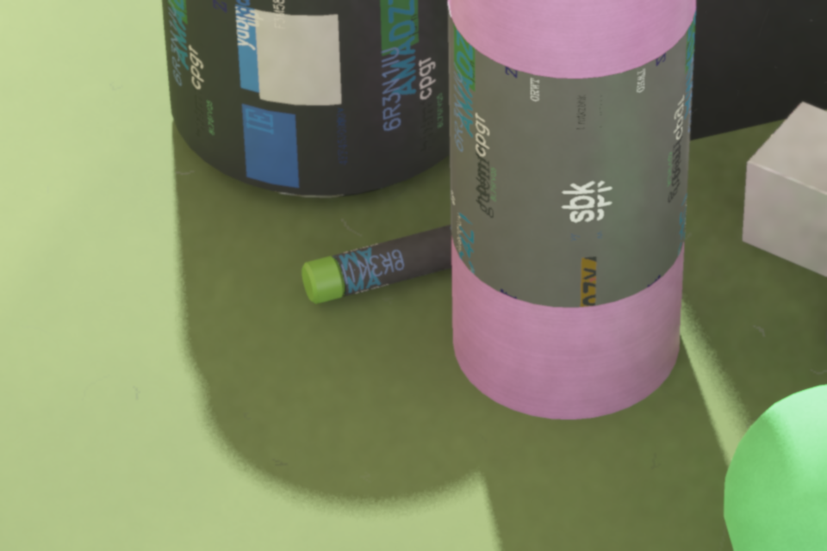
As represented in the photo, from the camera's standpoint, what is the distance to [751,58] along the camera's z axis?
98.3cm

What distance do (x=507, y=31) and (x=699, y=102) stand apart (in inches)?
6.44

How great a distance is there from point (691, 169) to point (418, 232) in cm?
8.0

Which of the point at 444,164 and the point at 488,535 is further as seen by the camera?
the point at 444,164

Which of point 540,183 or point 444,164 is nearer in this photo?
point 540,183

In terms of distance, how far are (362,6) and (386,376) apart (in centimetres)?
9.7

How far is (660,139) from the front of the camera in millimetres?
863

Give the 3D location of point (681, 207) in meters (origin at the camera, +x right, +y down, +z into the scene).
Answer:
(0.068, -0.017, 0.893)

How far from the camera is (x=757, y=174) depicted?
946 millimetres

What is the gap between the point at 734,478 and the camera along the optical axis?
2.781ft

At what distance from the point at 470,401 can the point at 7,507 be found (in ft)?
0.404

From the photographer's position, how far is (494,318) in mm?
903

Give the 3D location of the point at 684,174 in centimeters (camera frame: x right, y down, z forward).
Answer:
(6.8, -2.5, 88.6)

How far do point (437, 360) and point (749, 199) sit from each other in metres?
0.096

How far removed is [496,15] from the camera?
834 millimetres

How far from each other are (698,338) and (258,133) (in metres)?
0.132

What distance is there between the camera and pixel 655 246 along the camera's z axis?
887 mm

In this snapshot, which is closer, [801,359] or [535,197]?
[535,197]

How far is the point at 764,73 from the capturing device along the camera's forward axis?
988 mm

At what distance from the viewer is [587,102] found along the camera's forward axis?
2.769 ft

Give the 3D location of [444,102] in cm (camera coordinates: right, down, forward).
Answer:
(0.8, -4.7, 97.0)
